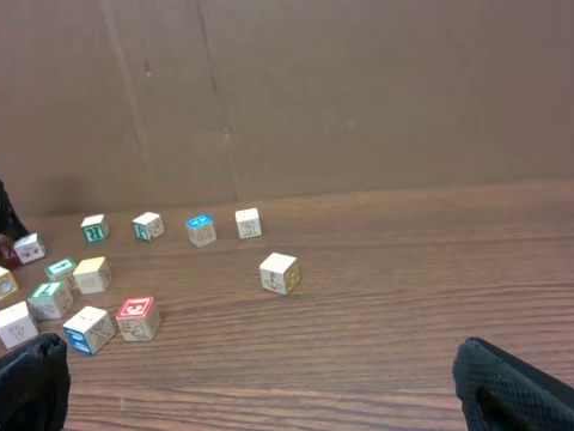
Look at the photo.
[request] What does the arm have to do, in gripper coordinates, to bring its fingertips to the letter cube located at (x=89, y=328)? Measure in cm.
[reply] Move 17.1 cm left, 17.5 cm down and 21.0 cm forward.
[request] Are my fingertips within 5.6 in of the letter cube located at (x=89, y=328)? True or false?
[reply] false
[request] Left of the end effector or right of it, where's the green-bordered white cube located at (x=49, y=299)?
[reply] Left, I think.
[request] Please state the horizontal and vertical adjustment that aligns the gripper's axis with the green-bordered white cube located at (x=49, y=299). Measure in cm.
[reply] Move 24.1 cm left and 18.6 cm down.
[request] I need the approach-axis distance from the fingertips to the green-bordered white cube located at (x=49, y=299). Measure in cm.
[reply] 26.7 cm in the pointing direction.
